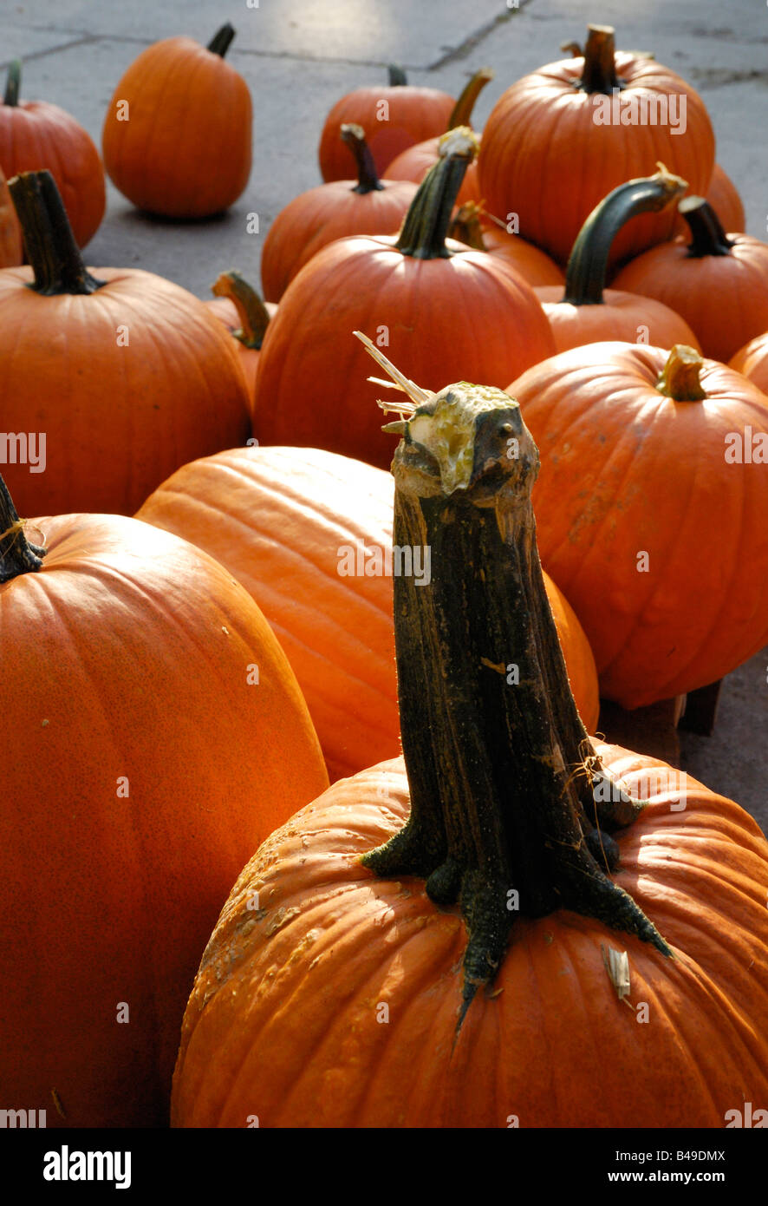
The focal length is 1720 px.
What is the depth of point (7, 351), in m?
1.098
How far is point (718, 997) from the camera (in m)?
0.667
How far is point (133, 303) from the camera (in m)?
1.153
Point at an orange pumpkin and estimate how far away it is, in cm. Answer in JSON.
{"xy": [324, 581], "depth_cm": 91.7}
